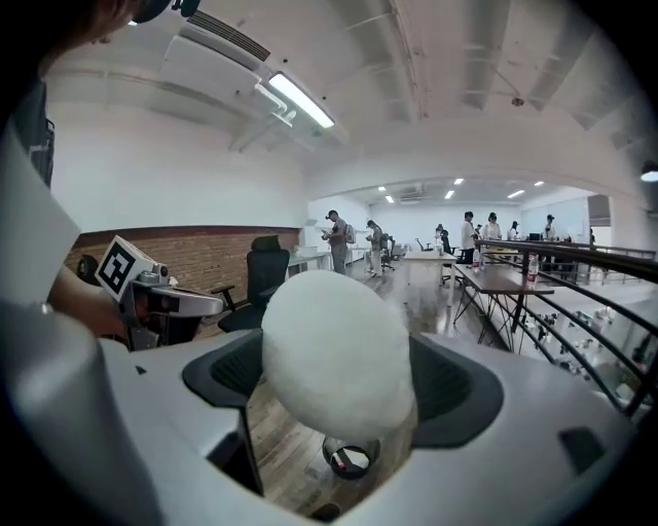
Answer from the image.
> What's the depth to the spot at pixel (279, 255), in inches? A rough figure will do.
58
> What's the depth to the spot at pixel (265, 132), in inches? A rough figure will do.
73
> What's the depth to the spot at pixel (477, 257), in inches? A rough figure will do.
47
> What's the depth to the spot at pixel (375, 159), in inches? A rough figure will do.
110
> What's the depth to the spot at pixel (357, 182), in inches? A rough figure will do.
120
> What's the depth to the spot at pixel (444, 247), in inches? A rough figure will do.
120
